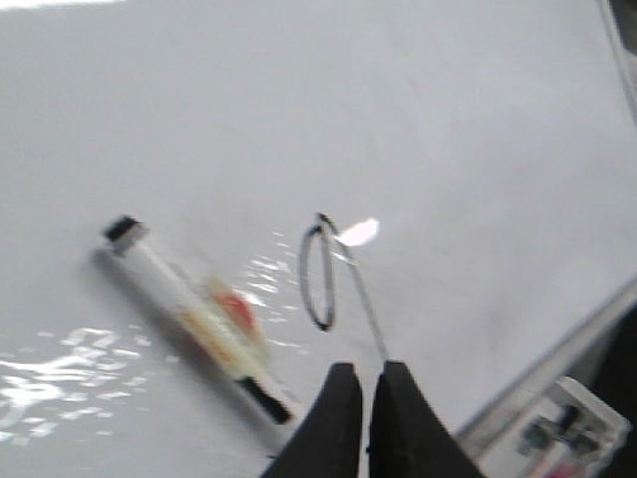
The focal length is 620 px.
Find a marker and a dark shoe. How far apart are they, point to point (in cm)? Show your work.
Marker: pixel (146, 260), depth ≈ 27.9 cm
Dark shoe: pixel (636, 477), depth ≈ 133.0 cm
Gap across the image ≈ 83.3 cm
Depth gap = 133.0 - 27.9 = 105.1 cm
Straight-line distance = sqrt(gap across the image^2 + depth gap^2) = sqrt(83.3^2 + 105.1^2) = 134.1 cm
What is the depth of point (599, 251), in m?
0.543
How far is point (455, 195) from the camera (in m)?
0.436
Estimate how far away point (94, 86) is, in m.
0.282
